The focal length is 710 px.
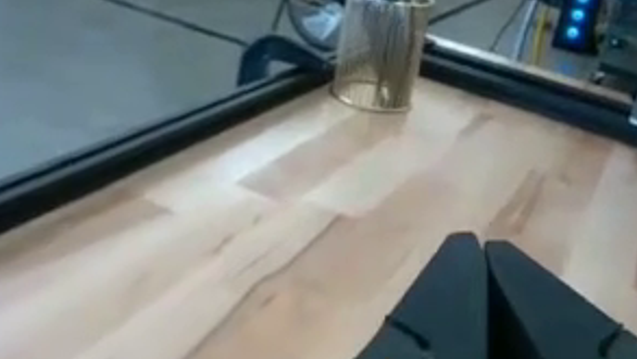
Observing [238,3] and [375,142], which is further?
[238,3]

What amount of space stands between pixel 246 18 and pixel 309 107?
3.255m

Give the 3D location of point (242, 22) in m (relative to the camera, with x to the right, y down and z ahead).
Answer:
(-0.377, -0.803, 3.669)

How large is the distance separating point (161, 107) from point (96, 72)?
392 millimetres

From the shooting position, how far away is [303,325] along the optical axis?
363mm

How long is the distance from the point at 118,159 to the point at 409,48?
287 mm

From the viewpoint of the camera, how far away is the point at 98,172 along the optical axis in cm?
45.3

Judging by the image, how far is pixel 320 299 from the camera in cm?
38.4

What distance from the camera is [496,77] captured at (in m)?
0.738

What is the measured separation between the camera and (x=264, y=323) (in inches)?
14.24

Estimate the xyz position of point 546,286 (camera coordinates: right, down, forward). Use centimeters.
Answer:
(2.8, 1.3, 8.4)

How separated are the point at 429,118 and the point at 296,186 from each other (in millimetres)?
200

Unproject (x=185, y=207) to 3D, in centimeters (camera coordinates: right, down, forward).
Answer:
(-7.9, 1.7, 44.8)

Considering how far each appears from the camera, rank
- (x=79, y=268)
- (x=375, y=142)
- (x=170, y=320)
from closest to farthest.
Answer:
(x=170, y=320) < (x=79, y=268) < (x=375, y=142)

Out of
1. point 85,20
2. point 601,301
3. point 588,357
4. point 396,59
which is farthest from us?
point 85,20

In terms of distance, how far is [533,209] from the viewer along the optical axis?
0.510 m

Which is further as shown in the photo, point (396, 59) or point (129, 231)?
point (396, 59)

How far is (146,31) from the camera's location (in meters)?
3.371

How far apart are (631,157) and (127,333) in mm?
491

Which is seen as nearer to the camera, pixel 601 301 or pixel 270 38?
pixel 601 301

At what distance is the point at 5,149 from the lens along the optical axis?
2207 millimetres

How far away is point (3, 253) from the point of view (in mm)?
386

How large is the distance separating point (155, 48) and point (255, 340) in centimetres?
297.0
